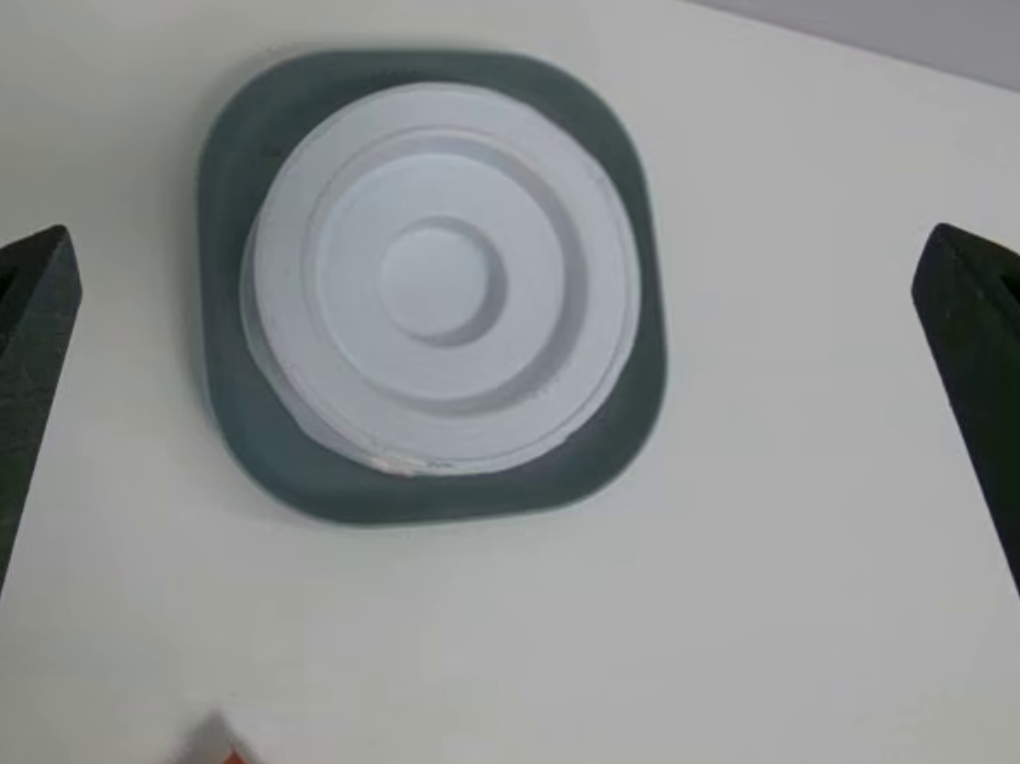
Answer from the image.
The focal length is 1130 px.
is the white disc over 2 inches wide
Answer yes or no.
yes
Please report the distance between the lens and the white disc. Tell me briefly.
Close to 12.5 inches.
